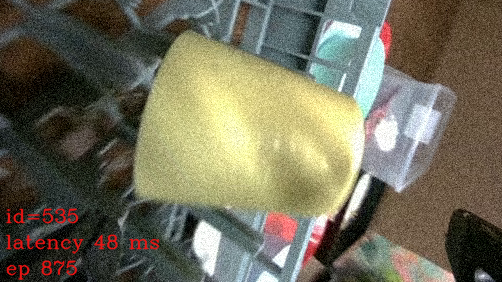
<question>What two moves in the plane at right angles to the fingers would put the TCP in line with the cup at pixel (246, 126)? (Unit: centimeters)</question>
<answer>Needs 1.3 centimetres to the left and 1.0 centimetres up to point at the cup at pixel (246, 126).</answer>
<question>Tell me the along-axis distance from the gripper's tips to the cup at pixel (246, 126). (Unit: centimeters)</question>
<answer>Close to 4.0 centimetres.</answer>
